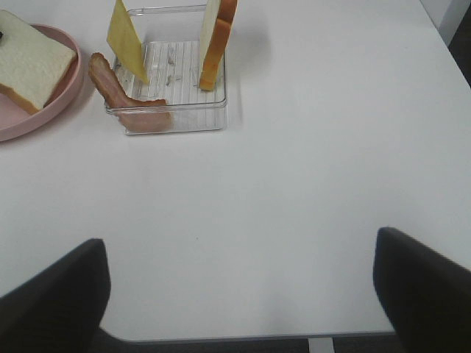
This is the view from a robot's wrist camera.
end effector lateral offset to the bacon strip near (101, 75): left 134 mm
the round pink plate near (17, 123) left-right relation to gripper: left
